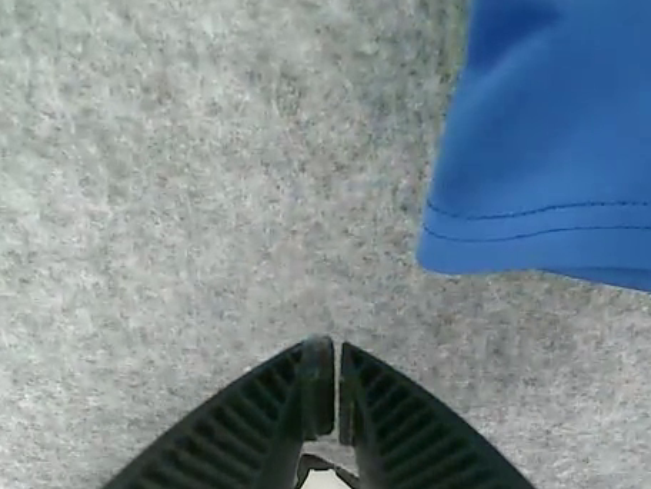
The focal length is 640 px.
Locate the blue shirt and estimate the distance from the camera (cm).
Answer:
[638, 107], 13.0 cm

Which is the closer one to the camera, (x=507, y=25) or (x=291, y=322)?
(x=507, y=25)

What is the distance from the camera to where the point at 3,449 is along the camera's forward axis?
0.28 meters

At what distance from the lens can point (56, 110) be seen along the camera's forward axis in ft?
0.63

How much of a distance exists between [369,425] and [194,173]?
112 millimetres

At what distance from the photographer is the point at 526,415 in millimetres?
231

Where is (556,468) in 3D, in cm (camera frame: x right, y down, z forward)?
(9.0, 8.7, 24.4)

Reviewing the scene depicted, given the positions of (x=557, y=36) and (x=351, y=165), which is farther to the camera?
(x=351, y=165)

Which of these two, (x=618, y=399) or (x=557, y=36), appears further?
(x=618, y=399)

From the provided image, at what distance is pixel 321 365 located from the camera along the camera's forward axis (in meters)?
0.13

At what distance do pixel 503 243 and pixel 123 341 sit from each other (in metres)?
0.15

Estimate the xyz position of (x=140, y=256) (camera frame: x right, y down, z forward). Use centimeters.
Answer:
(-6.0, 0.4, 21.5)

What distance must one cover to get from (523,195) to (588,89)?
1.05 inches

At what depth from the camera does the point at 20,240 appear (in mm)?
218

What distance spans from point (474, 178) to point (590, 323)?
0.304 ft

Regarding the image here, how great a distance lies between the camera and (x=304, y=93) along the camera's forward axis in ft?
0.58

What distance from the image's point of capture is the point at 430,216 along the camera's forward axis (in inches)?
6.04

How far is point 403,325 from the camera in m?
0.22
